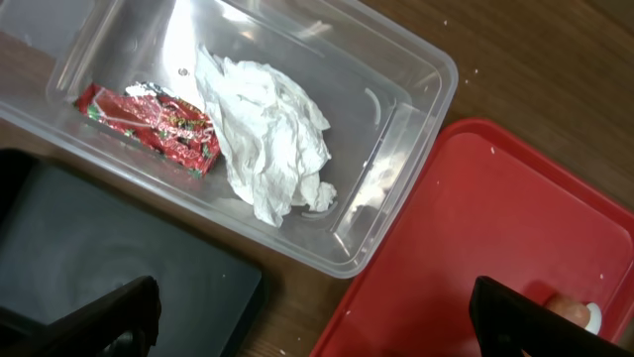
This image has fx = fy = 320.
Is the red tray @ (x=502, y=219) right of the gripper or left of it? Answer in JSON.
=> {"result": "right"}
What's the camera depth reading for the red tray @ (x=502, y=219) (cm)? Answer in JSON.
=> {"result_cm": 35.4}
